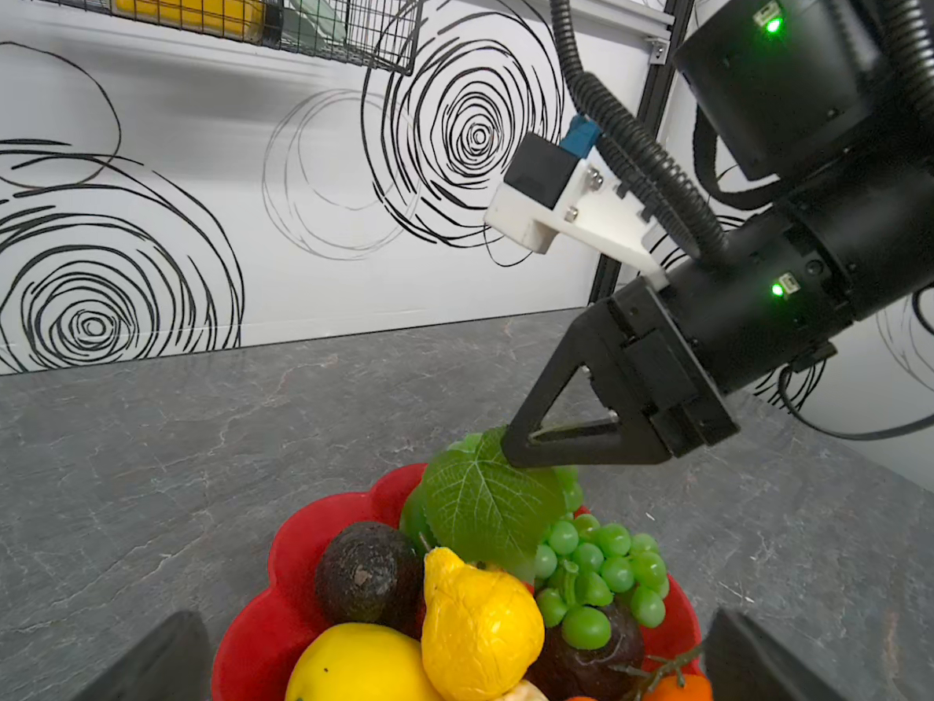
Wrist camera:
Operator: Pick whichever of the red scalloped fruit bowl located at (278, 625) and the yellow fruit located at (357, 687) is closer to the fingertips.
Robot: the yellow fruit
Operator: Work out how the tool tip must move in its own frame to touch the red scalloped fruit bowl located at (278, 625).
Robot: left 9.2 cm, down 16.2 cm, forward 12.2 cm
